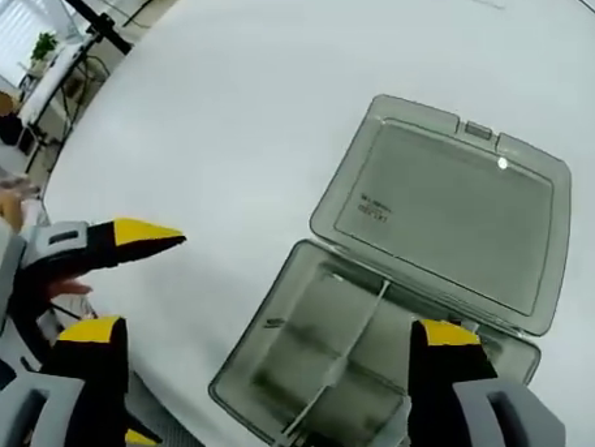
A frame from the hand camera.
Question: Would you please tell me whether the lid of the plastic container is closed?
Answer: No, it's open.

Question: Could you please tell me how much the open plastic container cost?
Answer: I'm sorry, but the photo can't tell me what it cost.

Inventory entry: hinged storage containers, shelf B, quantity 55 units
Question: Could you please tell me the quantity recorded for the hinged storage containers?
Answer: 55 units.

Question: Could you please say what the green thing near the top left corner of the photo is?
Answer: It appears to be a small green plant.

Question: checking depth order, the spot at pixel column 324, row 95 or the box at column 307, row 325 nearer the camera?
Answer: the box at column 307, row 325

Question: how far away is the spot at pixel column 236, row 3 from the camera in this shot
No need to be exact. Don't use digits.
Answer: thirty-seven centimetres

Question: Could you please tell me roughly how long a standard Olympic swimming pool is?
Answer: A standard Olympic swimming pool is 50 metres long.

